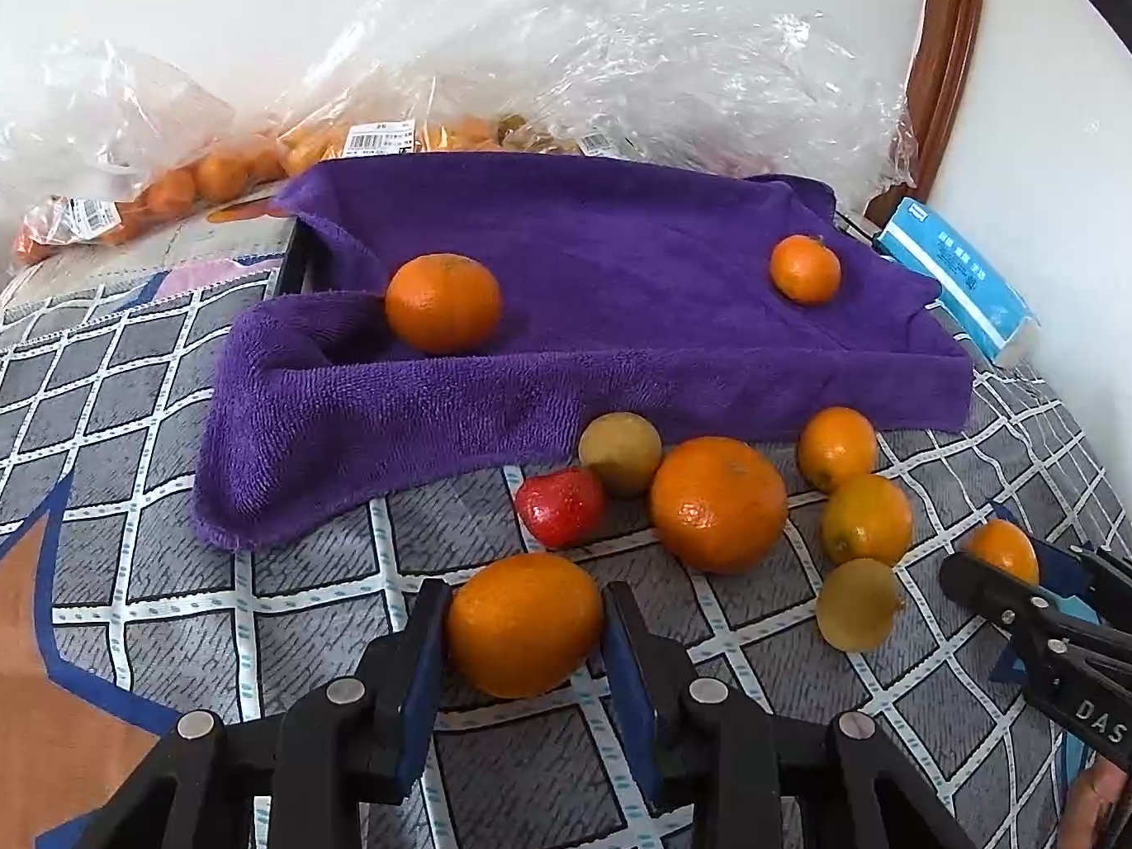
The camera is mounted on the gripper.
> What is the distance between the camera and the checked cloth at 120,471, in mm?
That's 134 mm.
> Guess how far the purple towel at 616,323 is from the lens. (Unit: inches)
Depth: 8.1 in.
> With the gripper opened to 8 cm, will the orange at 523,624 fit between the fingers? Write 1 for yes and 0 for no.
1
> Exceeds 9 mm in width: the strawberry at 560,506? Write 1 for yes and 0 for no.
1
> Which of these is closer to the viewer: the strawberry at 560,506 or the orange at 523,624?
Should be the orange.
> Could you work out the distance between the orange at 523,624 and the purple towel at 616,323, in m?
Roughly 0.146 m.
